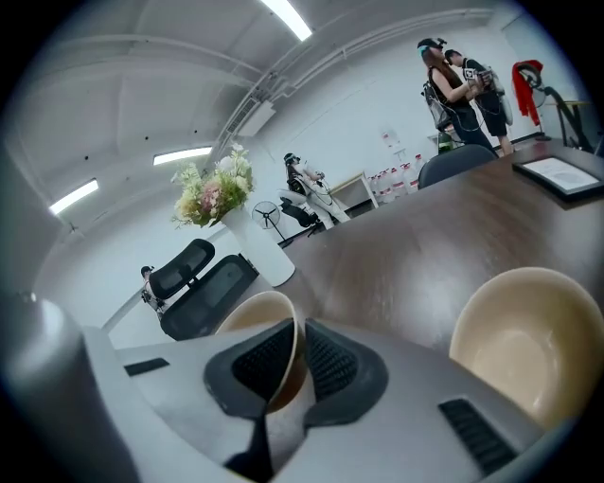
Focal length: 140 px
Operator: Which is nearer to us in this shot, the point at 222,161 or the point at 391,262?
Robot: the point at 391,262
Operator: The point at 310,222 from the point at 420,223, distance?
Robot: about 292.1 cm
Operator: What margin of depth does the point at 224,283 have over the point at 420,223?
Robot: about 44.6 cm
Operator: From the camera's point of view, is the point at 274,154 more than 680 cm away?
Robot: no
